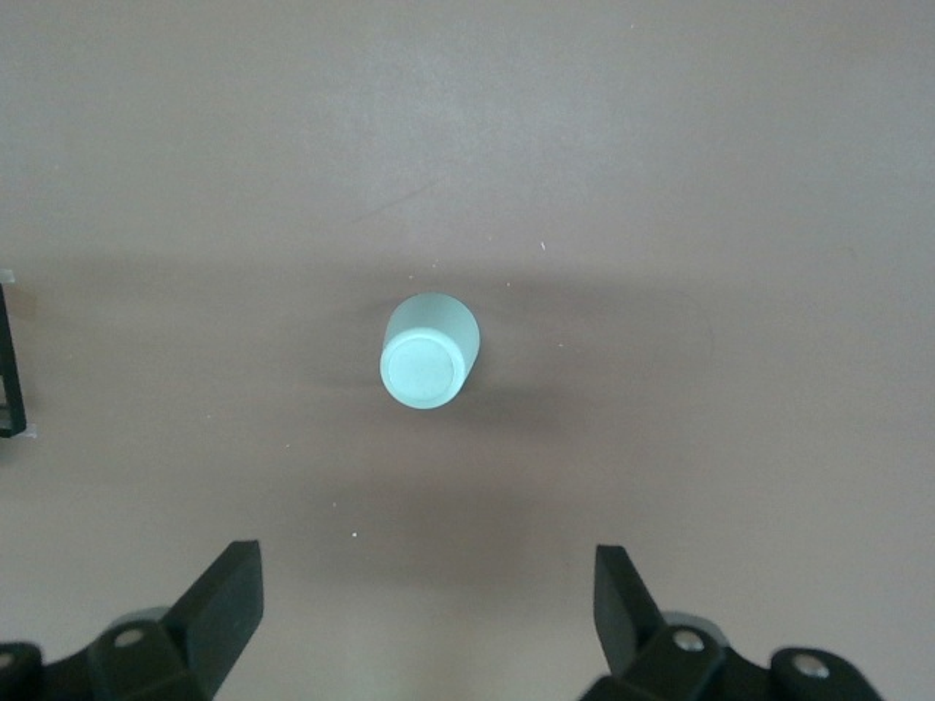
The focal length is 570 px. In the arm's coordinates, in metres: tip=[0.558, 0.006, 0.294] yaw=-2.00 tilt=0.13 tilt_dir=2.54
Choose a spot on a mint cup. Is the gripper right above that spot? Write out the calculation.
Mint cup: at (428, 352)
Going straight down, the gripper lands at: (458, 365)
Offset right in the picture: about -0.019 m
Offset up in the picture: about 0.009 m
Picture right, in the arm's axes = (cos(yaw), sin(yaw)) = (cos(-2.00), sin(-2.00)) = (-0.416, -0.909)
Picture up, in the arm's axes = (-sin(yaw), cos(yaw)) = (0.909, -0.416)
Move = offset right * picture right + offset up * picture up = -0.019 * (-0.416, -0.909) + 0.009 * (0.909, -0.416) = (0.016, 0.014) m
Goal = tip + move = (0.558, 0.006) + (0.016, 0.014) = (0.574, 0.020) m
Length of the move = sqrt(0.016^2 + 0.014^2) = 0.021 m
Lined up (within 0.02 m)? 0.021 >= 0.02, so no
